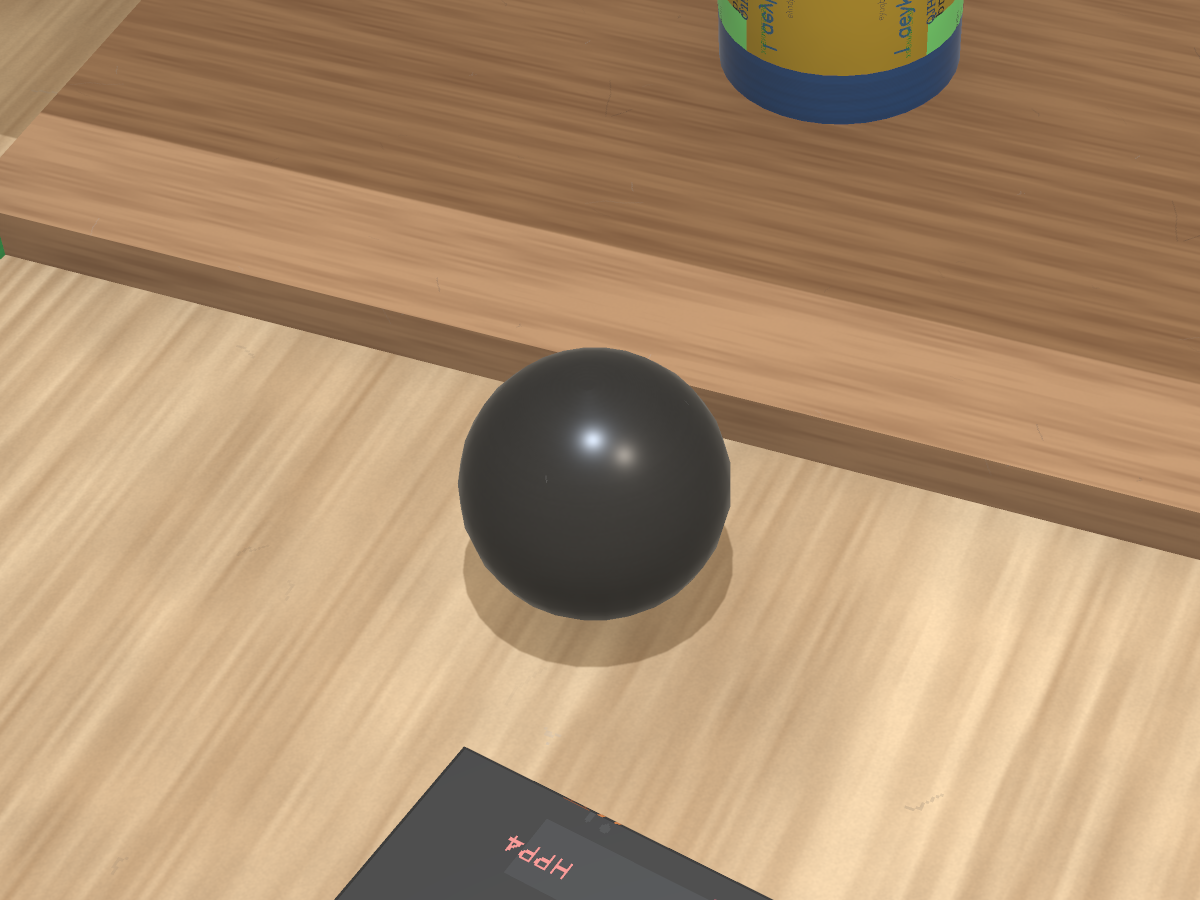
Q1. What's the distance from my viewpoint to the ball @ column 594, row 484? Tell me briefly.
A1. The ball @ column 594, row 484 is at a depth of 50.7 centimeters.

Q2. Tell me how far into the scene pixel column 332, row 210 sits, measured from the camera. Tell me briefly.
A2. The depth of pixel column 332, row 210 is 62.6 centimeters.

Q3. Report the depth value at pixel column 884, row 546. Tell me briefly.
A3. Along the camera's viewing axis, pixel column 884, row 546 is 55.8 centimeters out.

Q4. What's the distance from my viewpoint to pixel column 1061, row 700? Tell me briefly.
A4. The depth of pixel column 1061, row 700 is 52.6 centimeters.

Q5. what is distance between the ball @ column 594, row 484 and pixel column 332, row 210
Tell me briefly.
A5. The distance separating the ball @ column 594, row 484 and pixel column 332, row 210 is roughly 14.9 centimeters.

